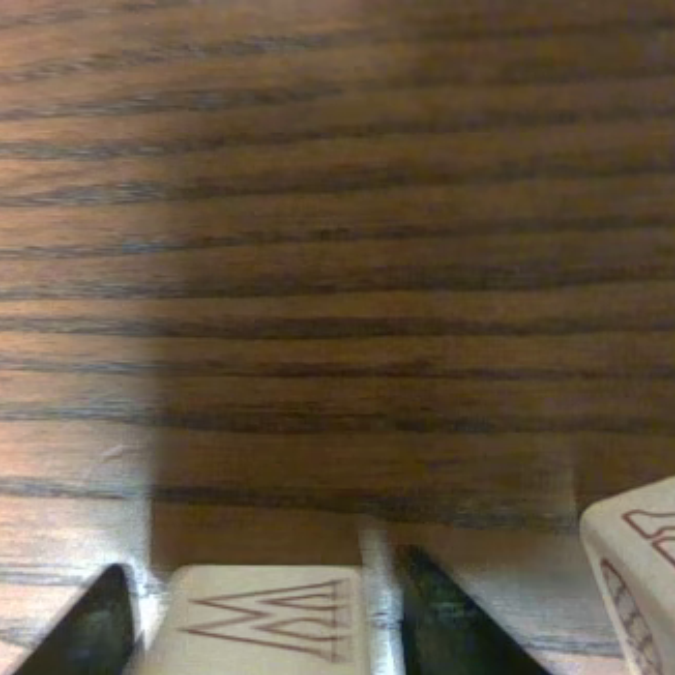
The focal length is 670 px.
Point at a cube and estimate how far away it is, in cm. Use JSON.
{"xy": [251, 669], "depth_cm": 7.5}
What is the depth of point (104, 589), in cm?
8.9
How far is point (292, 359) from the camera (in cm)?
9.8
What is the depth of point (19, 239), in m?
0.101
